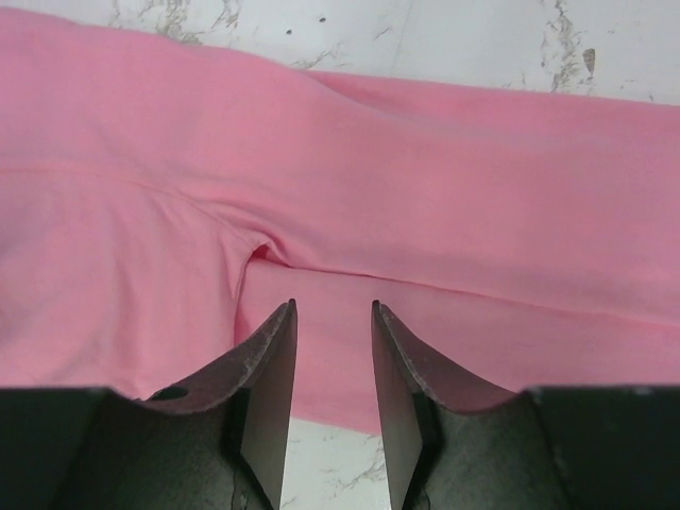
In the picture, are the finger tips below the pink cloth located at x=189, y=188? Yes.
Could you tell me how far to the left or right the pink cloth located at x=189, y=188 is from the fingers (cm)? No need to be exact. Close to 9 cm left.
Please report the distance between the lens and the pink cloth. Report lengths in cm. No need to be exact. That's 26 cm.
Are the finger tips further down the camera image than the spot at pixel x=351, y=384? No.
